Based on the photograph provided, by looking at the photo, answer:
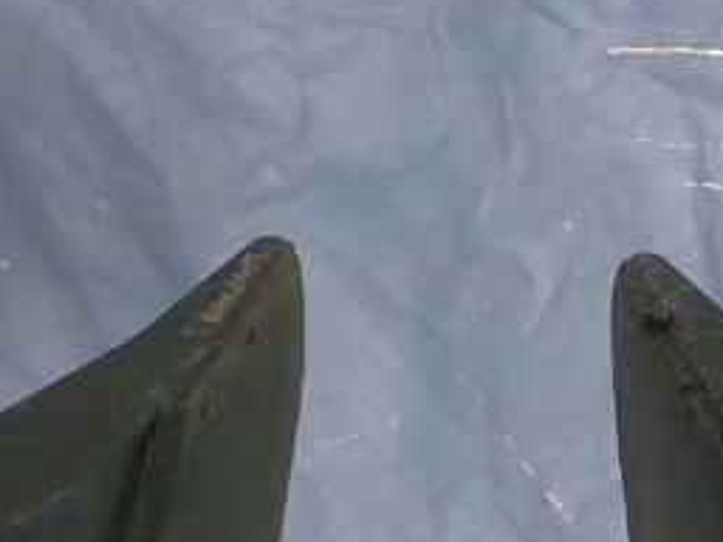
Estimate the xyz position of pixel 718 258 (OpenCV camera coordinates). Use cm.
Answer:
(9.1, -0.3, 30.4)

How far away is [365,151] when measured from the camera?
25.7cm

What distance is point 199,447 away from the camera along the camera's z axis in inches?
3.73

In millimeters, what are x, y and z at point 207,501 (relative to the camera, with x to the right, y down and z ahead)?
(-12, 17, 98)

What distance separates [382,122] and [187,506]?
0.17 meters

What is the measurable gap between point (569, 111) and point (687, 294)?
16.0 cm

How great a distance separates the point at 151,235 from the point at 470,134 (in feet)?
0.24

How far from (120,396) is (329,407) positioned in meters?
0.16

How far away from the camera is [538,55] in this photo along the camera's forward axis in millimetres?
272

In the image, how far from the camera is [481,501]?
28.1cm

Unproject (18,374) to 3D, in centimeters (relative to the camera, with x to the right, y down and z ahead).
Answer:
(-6.1, 1.8, 23.0)

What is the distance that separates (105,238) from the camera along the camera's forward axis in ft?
0.77

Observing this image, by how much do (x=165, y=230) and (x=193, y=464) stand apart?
15.0 cm

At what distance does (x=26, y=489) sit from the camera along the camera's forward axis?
0.261ft

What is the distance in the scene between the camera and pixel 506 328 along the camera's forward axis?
0.28 m

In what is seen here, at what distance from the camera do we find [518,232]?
277mm

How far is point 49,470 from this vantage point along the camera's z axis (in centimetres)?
8.4

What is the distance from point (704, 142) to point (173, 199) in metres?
0.13
